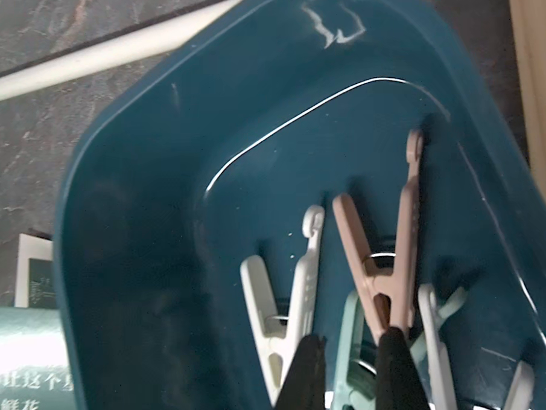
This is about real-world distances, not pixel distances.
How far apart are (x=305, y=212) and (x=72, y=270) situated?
0.089 meters

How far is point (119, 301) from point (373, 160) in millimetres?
113

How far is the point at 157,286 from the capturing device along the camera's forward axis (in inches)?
7.58

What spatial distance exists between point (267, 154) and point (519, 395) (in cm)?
13.1

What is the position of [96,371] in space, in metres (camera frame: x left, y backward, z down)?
(0.059, -0.167, 0.053)

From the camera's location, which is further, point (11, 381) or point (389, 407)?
point (11, 381)

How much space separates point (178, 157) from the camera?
0.186 meters

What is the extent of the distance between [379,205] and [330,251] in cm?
2.9

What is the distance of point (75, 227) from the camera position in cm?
16.8

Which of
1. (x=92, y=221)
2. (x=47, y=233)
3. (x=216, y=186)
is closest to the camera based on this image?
(x=92, y=221)

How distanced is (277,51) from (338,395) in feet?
0.415

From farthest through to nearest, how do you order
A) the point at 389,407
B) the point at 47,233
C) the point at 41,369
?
1. the point at 47,233
2. the point at 41,369
3. the point at 389,407

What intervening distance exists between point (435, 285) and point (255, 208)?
0.087 m

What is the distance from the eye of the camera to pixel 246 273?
0.629 ft

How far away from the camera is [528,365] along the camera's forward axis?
0.137 meters

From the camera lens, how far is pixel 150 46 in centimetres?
22.1

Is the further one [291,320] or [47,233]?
[47,233]

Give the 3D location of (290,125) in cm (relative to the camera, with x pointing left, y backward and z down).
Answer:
(-0.9, -18.3, -3.4)

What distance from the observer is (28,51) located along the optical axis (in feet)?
1.015

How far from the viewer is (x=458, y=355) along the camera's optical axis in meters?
0.151

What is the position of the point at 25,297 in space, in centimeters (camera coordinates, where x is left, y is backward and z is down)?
(15.9, -31.5, 5.3)

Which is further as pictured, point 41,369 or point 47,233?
point 47,233

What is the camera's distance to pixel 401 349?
79 millimetres
